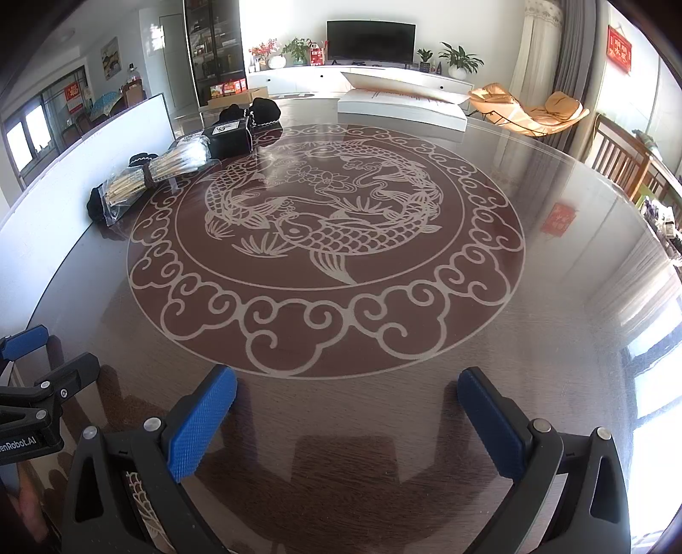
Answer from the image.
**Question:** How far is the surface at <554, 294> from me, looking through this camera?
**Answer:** 14.3 cm

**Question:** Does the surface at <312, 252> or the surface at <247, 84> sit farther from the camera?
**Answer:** The surface at <247, 84>

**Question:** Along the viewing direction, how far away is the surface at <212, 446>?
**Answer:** 9.3 cm

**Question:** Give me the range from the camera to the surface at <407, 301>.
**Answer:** 14.0 cm

